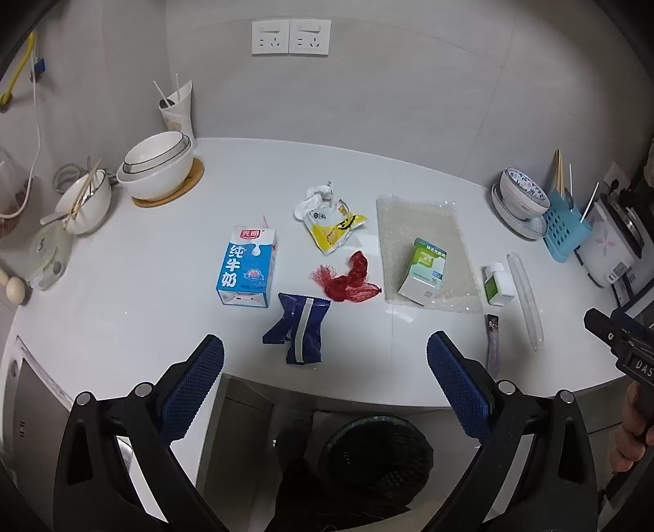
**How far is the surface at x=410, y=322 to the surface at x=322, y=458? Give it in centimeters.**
~41.5 centimeters

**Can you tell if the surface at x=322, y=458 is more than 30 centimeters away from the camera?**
Yes

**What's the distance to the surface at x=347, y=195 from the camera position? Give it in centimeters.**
~47.2 centimeters

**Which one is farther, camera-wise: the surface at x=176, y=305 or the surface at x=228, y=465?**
The surface at x=228, y=465

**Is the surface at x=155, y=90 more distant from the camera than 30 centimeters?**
Yes

